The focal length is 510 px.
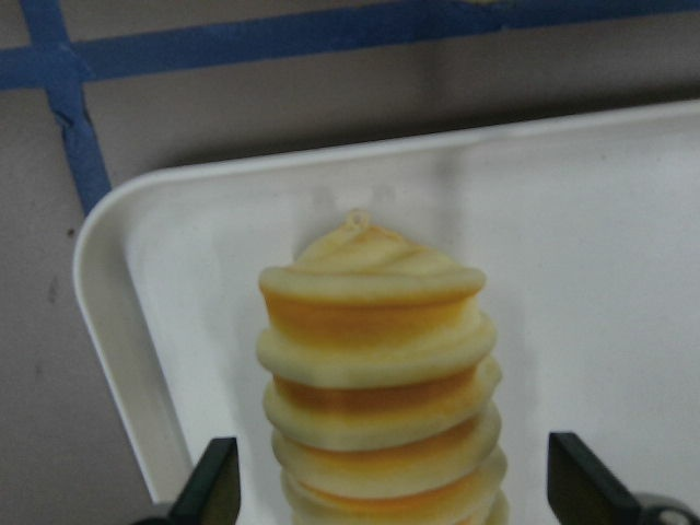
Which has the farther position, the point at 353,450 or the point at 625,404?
the point at 625,404

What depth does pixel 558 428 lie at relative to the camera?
0.173 metres

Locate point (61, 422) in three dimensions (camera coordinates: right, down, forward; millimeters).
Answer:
(-102, 56, 177)

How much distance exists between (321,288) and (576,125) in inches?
3.03

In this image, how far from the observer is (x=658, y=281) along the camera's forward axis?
0.499 feet

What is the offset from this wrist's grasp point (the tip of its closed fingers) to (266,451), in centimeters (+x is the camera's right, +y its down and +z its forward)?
(-4.2, 0.9, 1.8)

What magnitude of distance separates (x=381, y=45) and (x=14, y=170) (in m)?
0.108

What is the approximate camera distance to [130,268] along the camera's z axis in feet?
0.498

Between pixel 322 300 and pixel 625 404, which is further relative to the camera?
pixel 625 404

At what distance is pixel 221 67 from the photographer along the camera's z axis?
133 mm

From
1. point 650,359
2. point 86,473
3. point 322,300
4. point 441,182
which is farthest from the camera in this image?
point 86,473

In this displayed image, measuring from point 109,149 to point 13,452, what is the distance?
0.398ft

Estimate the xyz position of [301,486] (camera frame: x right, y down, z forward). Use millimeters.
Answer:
(-14, 61, 139)

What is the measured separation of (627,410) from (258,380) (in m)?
0.123

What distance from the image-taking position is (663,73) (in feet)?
0.432

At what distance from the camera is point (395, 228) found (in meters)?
0.147

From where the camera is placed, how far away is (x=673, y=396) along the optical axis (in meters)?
0.167

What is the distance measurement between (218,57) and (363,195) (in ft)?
0.172

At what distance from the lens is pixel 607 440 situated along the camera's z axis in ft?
0.573

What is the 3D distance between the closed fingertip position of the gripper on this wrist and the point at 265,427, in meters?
0.044

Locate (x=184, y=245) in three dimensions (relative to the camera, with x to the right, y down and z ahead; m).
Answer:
(-0.049, -0.005, 0.150)

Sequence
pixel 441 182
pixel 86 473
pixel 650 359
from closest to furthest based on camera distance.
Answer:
pixel 441 182 < pixel 650 359 < pixel 86 473

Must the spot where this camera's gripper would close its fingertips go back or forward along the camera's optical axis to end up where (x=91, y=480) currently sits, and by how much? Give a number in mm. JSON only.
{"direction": "forward", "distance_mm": 27}

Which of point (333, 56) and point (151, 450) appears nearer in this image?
point (333, 56)

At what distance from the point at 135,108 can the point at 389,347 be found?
93 millimetres

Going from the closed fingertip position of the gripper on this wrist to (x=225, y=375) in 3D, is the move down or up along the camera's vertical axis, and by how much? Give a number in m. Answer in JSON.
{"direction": "up", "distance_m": 0.021}

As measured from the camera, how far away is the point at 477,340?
0.411 ft
